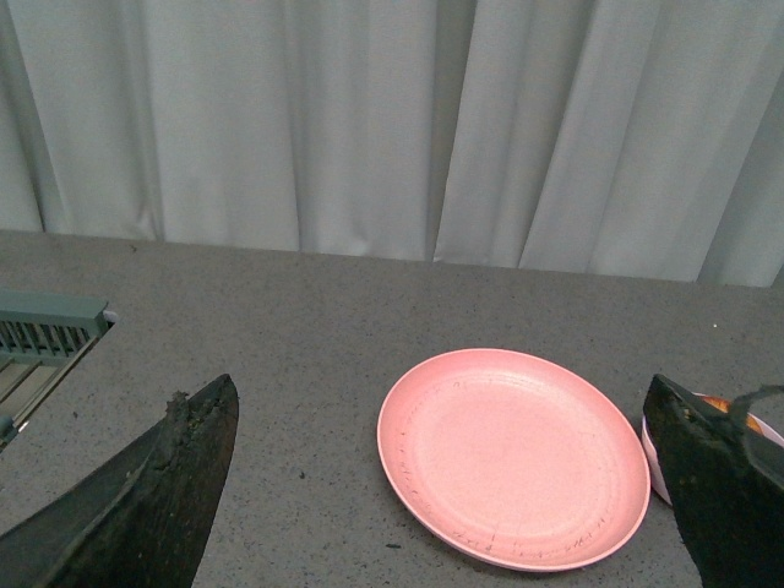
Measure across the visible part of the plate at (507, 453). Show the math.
True size ≈ 21.9 cm
Edges: (384, 404), (642, 515)
Size in pixels = √((642 - 384)² + (515 - 404)²) = 281 px
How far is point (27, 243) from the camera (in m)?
0.712
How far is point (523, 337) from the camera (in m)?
0.584
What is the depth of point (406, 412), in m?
0.449
